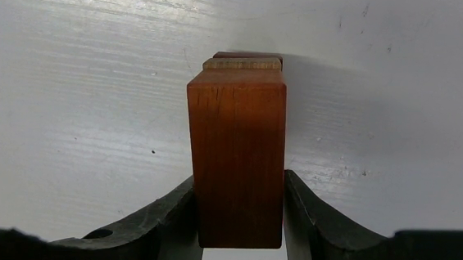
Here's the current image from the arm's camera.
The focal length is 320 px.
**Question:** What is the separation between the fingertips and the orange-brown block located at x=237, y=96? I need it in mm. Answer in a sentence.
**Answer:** The straight-line distance between the gripper tips and the orange-brown block located at x=237, y=96 is 62 millimetres.

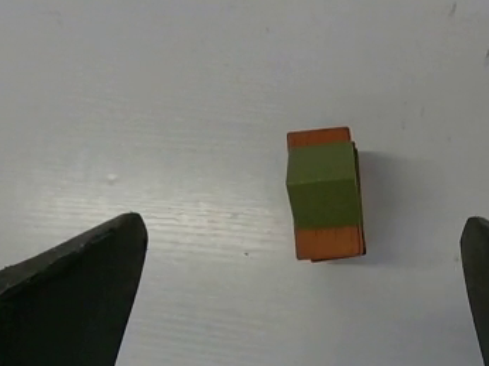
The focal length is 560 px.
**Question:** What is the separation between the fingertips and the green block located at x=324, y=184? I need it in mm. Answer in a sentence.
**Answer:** The straight-line distance between the gripper tips and the green block located at x=324, y=184 is 91 millimetres.

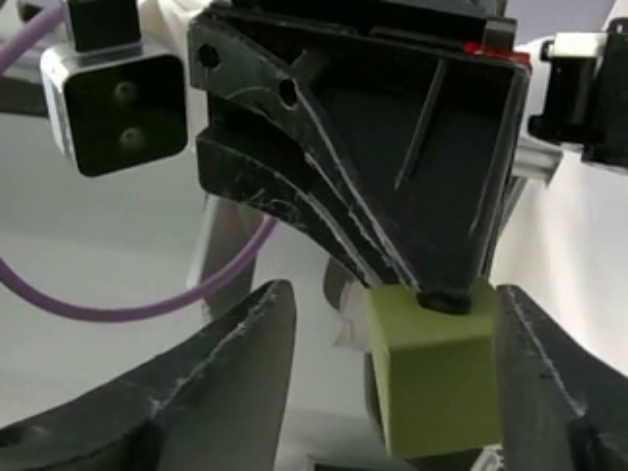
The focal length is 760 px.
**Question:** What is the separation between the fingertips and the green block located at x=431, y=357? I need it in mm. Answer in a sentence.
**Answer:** The straight-line distance between the gripper tips and the green block located at x=431, y=357 is 15 millimetres.

